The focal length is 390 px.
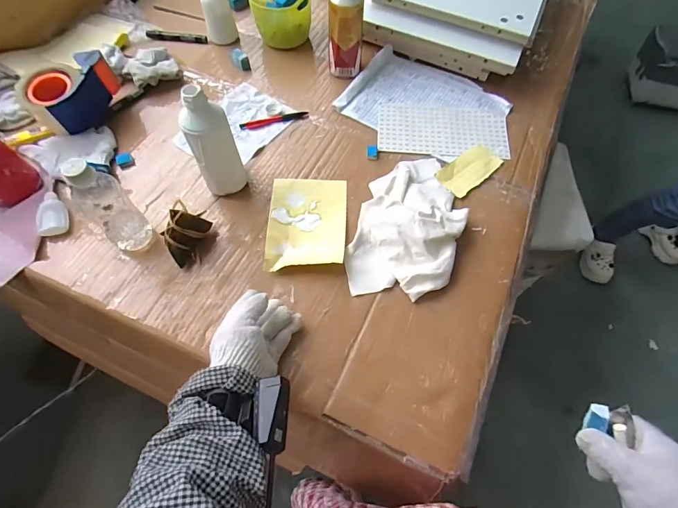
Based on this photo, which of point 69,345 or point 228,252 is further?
point 69,345

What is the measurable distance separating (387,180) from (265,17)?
44.4 centimetres

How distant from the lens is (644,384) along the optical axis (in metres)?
1.50

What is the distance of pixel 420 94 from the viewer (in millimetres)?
787

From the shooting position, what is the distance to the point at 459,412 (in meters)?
0.50

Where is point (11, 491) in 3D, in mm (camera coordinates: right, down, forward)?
(-944, 689, 1171)

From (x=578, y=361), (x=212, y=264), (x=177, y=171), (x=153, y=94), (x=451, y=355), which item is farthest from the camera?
(x=578, y=361)

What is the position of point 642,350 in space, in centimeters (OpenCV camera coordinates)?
(124.5, 39.7, 152.8)

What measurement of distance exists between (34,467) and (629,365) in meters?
2.11

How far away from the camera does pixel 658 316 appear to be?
5.315ft

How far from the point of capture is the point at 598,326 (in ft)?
4.79

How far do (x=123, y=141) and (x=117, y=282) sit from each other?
33.1 cm

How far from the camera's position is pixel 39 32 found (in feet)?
2.85

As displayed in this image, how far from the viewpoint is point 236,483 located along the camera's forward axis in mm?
335

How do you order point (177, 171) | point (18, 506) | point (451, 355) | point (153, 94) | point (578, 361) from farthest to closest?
point (578, 361), point (18, 506), point (153, 94), point (177, 171), point (451, 355)

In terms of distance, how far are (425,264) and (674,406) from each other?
1.57m

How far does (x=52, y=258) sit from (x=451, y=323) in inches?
24.10

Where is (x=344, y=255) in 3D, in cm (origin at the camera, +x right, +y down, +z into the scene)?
(1.1, 0.3, 59.8)

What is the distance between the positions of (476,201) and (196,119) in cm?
45.5

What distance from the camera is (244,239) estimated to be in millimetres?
622

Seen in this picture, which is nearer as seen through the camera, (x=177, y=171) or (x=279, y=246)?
(x=279, y=246)

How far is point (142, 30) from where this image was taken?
2.891 feet

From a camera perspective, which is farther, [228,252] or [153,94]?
[153,94]
